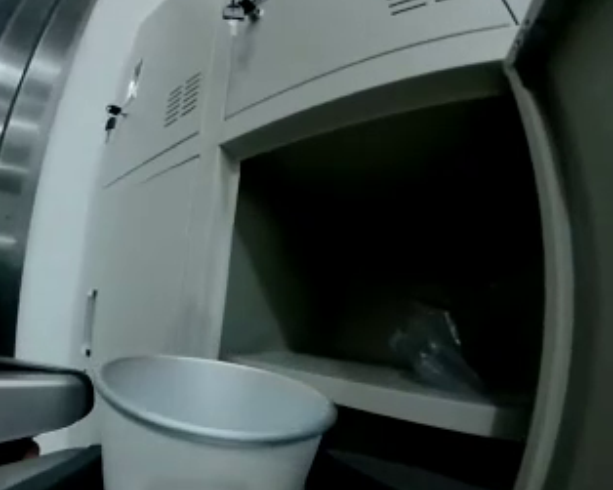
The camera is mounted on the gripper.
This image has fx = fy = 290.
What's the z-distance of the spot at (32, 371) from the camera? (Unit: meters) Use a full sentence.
From where the picture was taken, the spot at (32, 371) is about 0.089 meters away.
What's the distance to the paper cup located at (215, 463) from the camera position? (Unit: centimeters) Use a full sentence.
Along the camera's viewing axis, the paper cup located at (215, 463) is 4.5 centimeters out.
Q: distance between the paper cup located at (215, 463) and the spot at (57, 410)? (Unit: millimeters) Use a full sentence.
The Euclidean distance from the paper cup located at (215, 463) to the spot at (57, 410) measures 104 millimeters.
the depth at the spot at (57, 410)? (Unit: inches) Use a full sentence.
From the viewpoint of this photo, the spot at (57, 410) is 3.3 inches away.
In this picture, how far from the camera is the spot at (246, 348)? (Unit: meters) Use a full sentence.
From the lens, the spot at (246, 348) is about 0.339 meters away.
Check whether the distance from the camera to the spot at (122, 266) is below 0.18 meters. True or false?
false
